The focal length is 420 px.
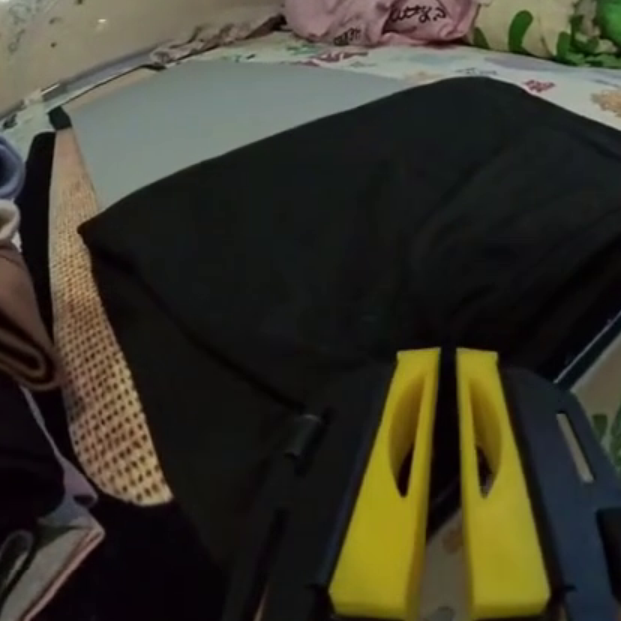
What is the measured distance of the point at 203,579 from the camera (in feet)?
0.651

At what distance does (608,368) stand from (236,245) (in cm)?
32.9

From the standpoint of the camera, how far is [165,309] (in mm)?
347

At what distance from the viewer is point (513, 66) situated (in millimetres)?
915

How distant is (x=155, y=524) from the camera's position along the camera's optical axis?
0.741 ft

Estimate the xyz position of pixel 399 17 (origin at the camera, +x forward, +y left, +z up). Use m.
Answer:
(1.274, -0.239, 1.036)

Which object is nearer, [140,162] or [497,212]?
[497,212]

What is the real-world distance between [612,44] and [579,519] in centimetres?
166.6

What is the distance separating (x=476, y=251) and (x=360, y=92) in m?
0.619

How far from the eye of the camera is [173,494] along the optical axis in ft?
0.774

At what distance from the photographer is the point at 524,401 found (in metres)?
0.088

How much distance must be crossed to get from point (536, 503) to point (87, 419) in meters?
0.320

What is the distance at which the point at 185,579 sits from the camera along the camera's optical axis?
0.656 feet

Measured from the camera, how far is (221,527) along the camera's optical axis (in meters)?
0.211

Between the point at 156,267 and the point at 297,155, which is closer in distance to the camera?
the point at 156,267

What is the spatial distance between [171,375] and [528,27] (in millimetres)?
1370

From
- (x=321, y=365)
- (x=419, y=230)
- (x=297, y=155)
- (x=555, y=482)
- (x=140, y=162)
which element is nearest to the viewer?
(x=555, y=482)

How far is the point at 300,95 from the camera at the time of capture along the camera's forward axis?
0.844 m

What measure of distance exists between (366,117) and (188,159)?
0.290 metres

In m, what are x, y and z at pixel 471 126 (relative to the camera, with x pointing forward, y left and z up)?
(0.501, -0.198, 0.248)

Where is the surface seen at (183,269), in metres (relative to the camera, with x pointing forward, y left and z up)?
(0.362, 0.109, 0.035)

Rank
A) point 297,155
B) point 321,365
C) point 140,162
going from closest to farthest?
1. point 321,365
2. point 297,155
3. point 140,162

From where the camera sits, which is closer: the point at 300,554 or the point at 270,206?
the point at 300,554
